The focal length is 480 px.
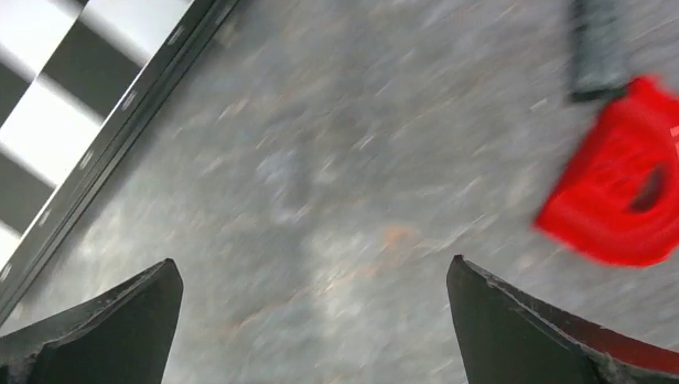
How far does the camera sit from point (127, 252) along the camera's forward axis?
0.822 ft

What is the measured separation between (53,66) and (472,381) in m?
0.216

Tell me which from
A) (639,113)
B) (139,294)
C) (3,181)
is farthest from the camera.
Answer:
(639,113)

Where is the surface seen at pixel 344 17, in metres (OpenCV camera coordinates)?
(0.002, -0.089, 0.248)

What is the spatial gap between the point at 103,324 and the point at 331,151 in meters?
0.177

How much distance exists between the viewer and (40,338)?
8.1 centimetres

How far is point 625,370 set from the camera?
0.217 ft

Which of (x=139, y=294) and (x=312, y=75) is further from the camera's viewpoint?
(x=312, y=75)

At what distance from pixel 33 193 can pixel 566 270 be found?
0.291 metres

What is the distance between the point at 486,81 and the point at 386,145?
64 millimetres

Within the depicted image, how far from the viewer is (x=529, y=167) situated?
27.3cm

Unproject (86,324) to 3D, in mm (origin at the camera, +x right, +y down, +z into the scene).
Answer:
(-49, 26, 88)

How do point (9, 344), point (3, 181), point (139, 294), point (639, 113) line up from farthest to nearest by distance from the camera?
point (639, 113), point (3, 181), point (139, 294), point (9, 344)

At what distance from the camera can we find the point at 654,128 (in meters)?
0.260

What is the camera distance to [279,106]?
0.819 feet

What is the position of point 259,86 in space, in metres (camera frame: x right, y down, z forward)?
(-0.042, -0.054, 0.247)

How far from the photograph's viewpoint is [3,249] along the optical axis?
0.729 ft

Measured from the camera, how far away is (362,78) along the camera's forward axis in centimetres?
25.3

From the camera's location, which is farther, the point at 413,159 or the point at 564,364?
the point at 413,159

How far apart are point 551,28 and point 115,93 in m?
0.225

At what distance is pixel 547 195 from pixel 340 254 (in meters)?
0.123

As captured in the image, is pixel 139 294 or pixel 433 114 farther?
pixel 433 114

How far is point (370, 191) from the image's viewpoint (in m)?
0.263
